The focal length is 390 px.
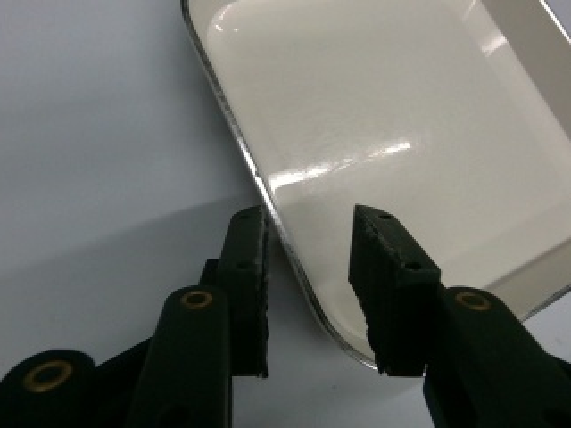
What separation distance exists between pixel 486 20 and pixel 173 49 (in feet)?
0.471

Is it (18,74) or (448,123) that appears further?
(448,123)

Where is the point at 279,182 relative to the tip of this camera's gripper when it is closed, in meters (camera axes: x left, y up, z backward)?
(0.009, 0.018, -0.022)

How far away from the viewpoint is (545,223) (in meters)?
0.160

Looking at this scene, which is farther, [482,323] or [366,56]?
[366,56]

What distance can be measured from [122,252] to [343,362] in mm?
78

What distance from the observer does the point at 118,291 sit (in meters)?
0.113

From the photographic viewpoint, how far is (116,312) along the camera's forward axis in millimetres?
112

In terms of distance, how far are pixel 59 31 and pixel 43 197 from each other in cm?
6.0

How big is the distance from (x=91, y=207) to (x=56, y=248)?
0.016m

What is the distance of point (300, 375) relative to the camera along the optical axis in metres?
0.120

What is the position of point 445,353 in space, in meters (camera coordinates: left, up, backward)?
(-0.027, -0.024, -0.065)

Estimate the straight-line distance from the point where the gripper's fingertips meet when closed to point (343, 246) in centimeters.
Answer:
2.6

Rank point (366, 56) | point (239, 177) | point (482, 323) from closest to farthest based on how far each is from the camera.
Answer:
1. point (482, 323)
2. point (239, 177)
3. point (366, 56)

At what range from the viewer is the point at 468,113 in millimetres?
167

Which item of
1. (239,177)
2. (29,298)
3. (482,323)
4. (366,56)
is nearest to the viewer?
(482,323)

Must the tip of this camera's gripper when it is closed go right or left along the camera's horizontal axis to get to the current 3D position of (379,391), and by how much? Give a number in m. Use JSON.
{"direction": "right", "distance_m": 0.023}

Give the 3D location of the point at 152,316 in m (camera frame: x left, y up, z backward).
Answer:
(0.040, -0.030, -0.114)

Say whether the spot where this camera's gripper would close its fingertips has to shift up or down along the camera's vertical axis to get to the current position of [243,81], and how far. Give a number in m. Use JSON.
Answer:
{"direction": "up", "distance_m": 0.057}

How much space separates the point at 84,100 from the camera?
4.97 inches

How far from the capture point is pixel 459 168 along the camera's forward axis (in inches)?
6.21

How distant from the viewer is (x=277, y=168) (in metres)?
0.137

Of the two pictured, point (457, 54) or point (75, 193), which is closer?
point (75, 193)

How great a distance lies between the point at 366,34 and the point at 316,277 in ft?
0.348

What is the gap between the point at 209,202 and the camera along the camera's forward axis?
0.127 meters

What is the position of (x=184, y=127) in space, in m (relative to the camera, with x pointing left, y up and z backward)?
(0.035, 0.030, -0.132)

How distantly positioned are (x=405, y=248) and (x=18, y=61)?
13.3 centimetres
